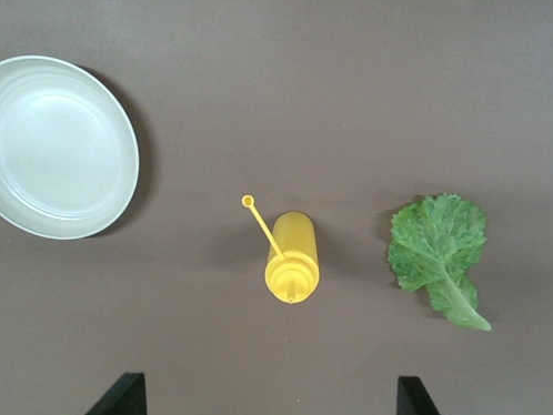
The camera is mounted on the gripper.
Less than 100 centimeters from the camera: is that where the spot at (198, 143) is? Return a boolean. True
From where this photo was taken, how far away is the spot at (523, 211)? 47.8 centimeters.
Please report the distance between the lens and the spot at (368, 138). 47.5 centimeters.
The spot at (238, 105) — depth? 47.9 centimeters.
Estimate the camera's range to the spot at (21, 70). 47.2 centimeters.
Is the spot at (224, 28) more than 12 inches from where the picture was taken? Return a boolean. True
